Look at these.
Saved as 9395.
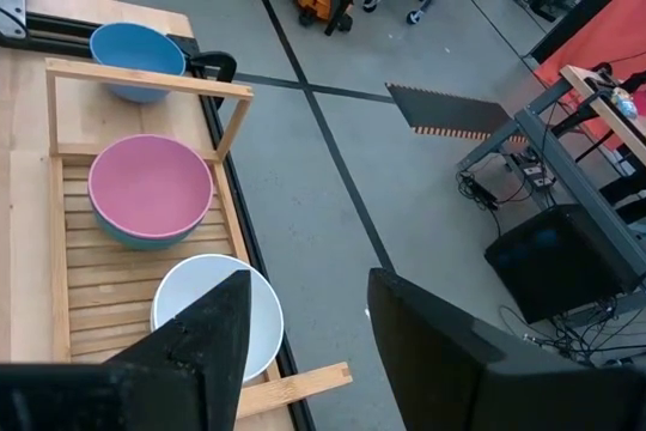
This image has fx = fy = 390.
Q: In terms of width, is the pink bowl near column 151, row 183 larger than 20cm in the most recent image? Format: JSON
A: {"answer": false}
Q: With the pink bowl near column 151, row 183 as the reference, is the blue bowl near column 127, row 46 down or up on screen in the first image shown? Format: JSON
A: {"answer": "up"}
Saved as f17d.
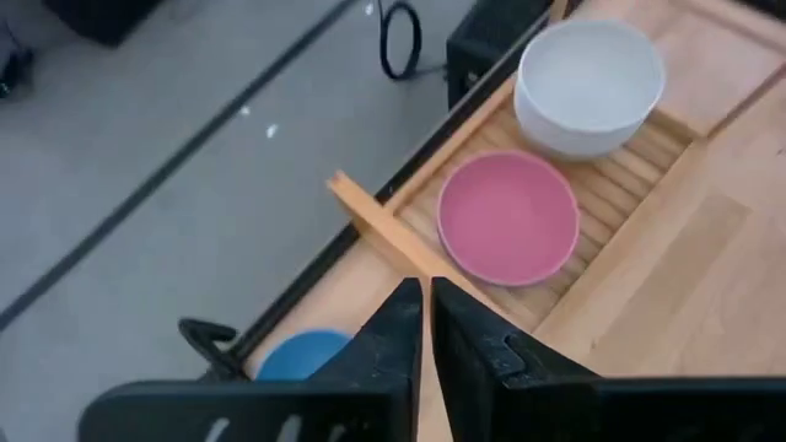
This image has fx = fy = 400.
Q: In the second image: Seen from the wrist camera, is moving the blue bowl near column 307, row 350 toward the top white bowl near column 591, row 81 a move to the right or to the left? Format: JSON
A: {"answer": "right"}
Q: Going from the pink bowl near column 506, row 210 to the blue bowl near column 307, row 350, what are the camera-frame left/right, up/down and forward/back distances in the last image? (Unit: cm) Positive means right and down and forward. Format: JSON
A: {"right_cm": -22.7, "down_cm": 15.7, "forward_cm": -2.3}
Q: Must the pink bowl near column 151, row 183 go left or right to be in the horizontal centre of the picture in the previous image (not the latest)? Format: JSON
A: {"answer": "right"}
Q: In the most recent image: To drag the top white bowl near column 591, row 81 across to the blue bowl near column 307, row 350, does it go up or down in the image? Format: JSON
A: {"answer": "down"}
